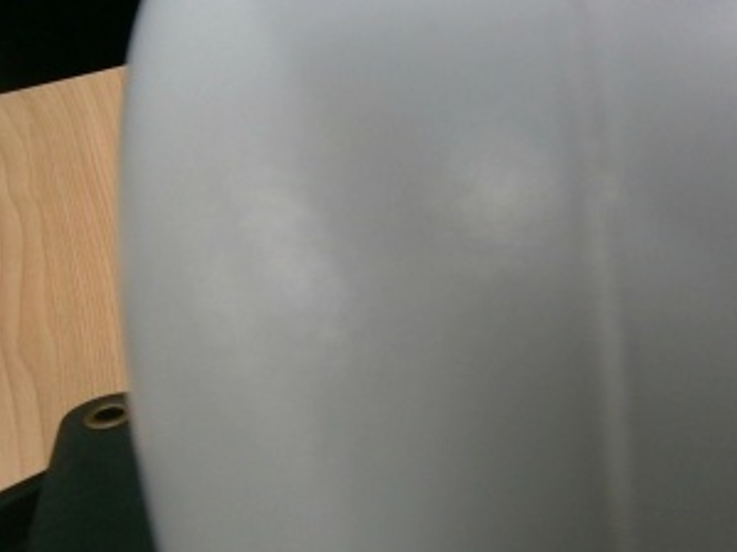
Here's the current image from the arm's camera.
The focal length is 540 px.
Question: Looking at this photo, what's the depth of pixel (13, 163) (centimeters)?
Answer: 37.2 cm, roughly.

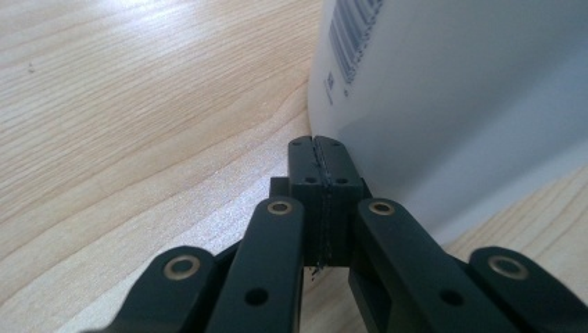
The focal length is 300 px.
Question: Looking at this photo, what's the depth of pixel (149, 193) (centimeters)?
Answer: 11.7 cm, roughly.

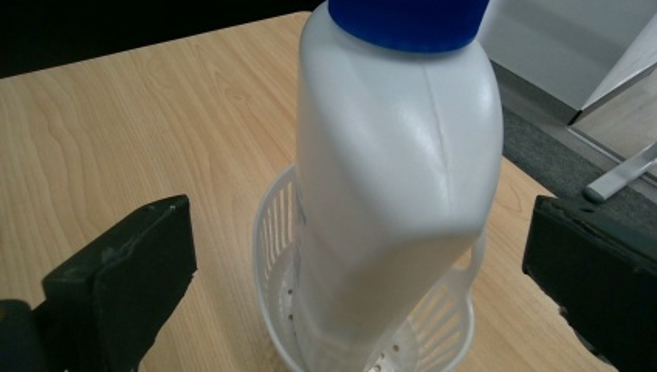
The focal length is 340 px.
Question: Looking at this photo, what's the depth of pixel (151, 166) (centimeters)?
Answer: 32.0 cm, roughly.

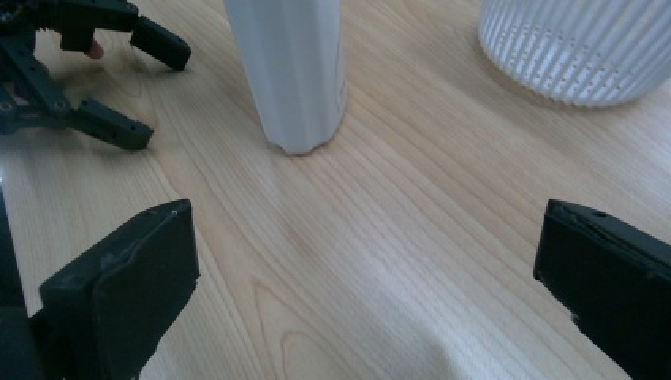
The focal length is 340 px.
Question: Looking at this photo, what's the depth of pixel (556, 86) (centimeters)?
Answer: 21.2 cm, roughly.

